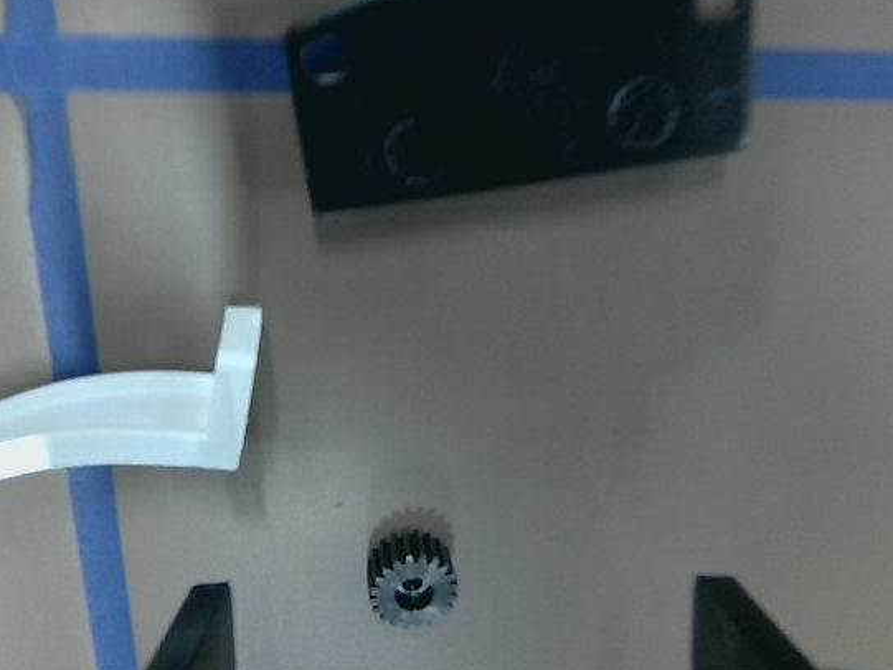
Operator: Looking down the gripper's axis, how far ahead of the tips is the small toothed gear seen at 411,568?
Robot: approximately 1.9 cm
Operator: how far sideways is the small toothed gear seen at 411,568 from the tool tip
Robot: left: 1.0 cm
